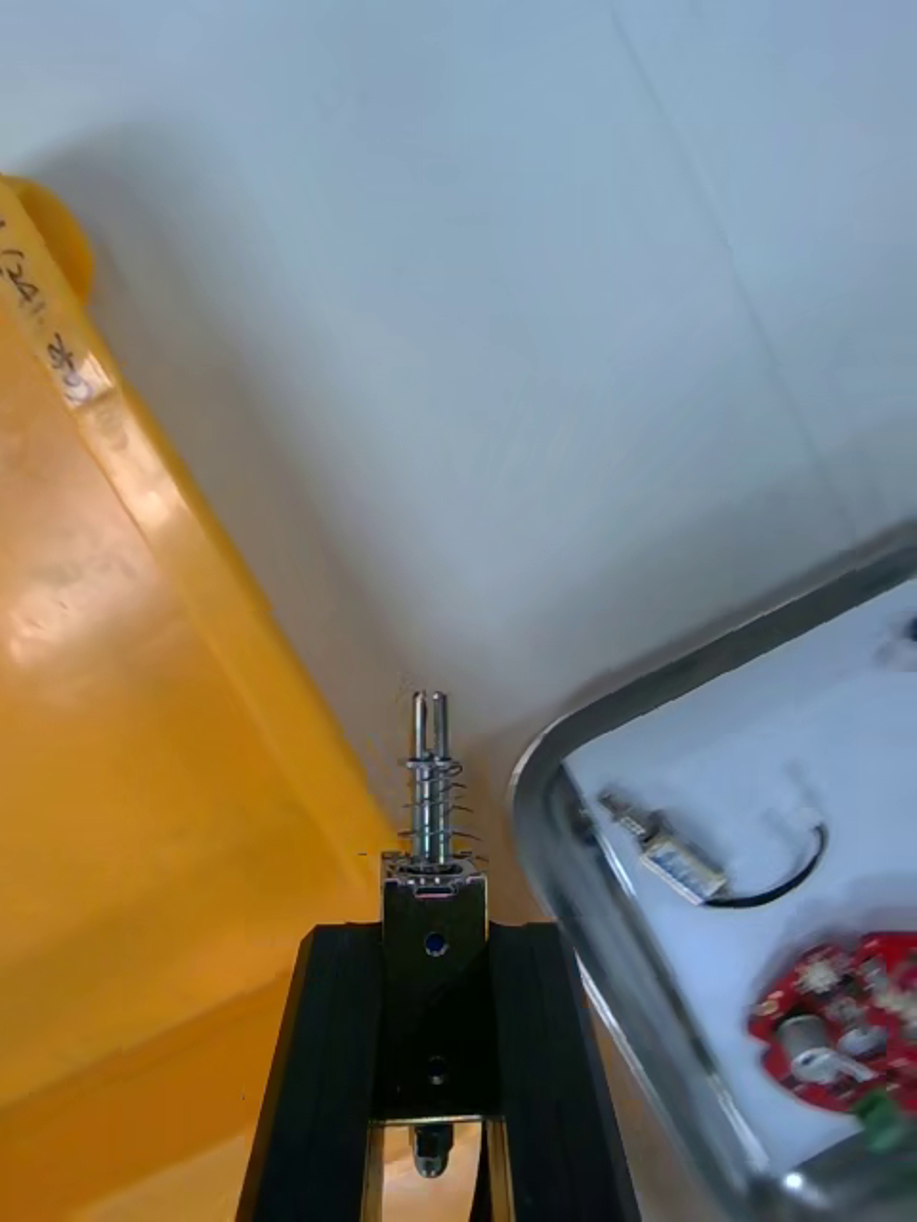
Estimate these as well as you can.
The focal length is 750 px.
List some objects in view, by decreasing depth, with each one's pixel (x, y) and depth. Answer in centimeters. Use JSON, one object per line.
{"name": "metal tray", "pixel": [629, 980], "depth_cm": 27.1}
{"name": "yellow plastic bin", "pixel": [182, 802], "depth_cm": 27.1}
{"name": "small motor with black wire", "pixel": [665, 852], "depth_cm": 26.1}

